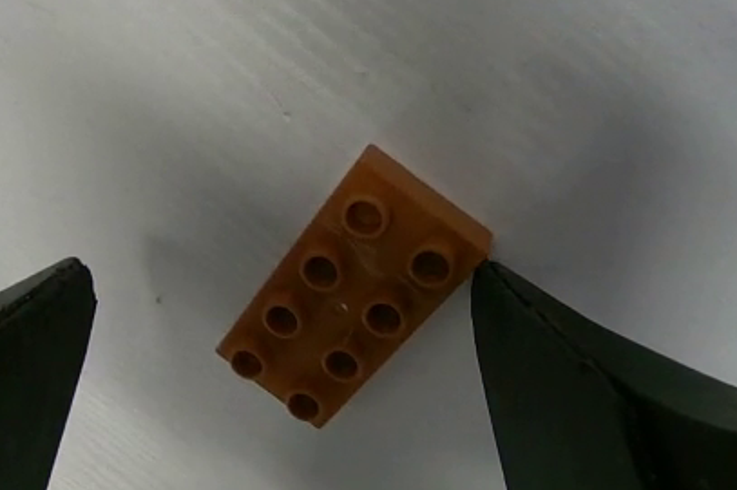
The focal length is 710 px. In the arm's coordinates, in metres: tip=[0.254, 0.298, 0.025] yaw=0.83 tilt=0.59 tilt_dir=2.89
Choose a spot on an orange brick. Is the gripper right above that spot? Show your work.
Orange brick: at (386, 252)
Going straight down, the gripper lands at: (283, 275)
Offset right in the image ≈ 0.022 m
Offset up in the image ≈ 0.009 m
Image right, in the arm's axes = (cos(yaw), sin(yaw)) = (cos(0.83), sin(0.83)) = (0.675, 0.738)
Image up, in the arm's axes = (-sin(yaw), cos(yaw)) = (-0.738, 0.675)
Move = offset right · image right + offset up · image up = 0.022 · (0.675, 0.738) + 0.009 · (-0.738, 0.675) = (0.008, 0.022) m
Goal = tip + move = (0.254, 0.298) + (0.008, 0.022) = (0.262, 0.320) m
Distance to move = √(0.008² + 0.022²) = 0.023 m
Lined up (within 0.02 m)? 0.023 ≥ 0.02, so no
